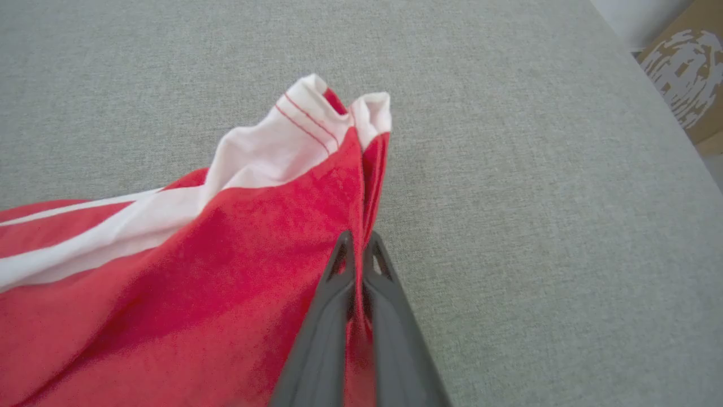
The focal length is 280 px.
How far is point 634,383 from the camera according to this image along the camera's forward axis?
0.138m

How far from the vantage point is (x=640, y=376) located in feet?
0.457

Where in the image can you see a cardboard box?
(686,85)

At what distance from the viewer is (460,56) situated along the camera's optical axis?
20.2 cm

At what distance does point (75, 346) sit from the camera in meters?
0.113

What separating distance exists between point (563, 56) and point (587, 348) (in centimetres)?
20.9

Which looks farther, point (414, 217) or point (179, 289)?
point (414, 217)

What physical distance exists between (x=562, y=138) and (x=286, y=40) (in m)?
0.201

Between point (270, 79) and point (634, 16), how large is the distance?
817 mm

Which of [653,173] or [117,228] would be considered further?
[653,173]

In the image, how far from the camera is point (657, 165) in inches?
7.14

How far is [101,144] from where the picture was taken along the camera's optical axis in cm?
16.0

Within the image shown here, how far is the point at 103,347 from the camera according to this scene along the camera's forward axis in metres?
0.124

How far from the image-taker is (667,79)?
0.561 meters

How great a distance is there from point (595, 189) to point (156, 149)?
26.6 centimetres

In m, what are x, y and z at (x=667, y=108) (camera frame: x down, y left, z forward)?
(-0.074, -0.243, 0.205)

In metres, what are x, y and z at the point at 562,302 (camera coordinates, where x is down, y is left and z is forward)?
(0.054, -0.110, 0.148)

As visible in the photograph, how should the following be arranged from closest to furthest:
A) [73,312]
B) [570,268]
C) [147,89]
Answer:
[73,312] → [570,268] → [147,89]
